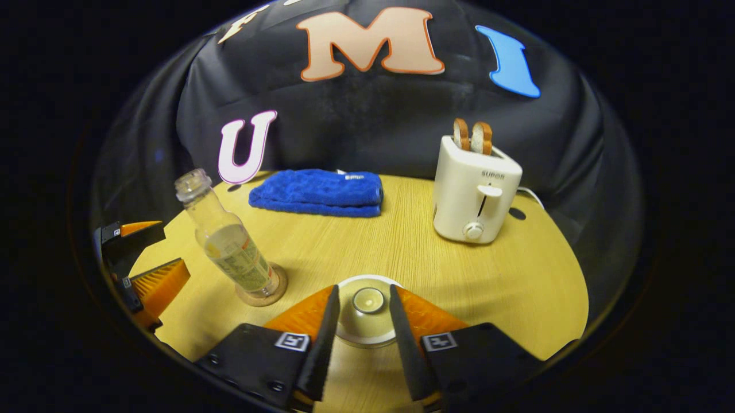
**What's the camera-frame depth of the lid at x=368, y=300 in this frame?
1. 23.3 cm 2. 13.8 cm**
2

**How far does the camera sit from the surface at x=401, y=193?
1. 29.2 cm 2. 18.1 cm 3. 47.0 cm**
3

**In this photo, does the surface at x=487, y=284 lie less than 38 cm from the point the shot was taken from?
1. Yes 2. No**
1

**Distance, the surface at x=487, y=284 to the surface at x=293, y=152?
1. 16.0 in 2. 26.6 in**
2

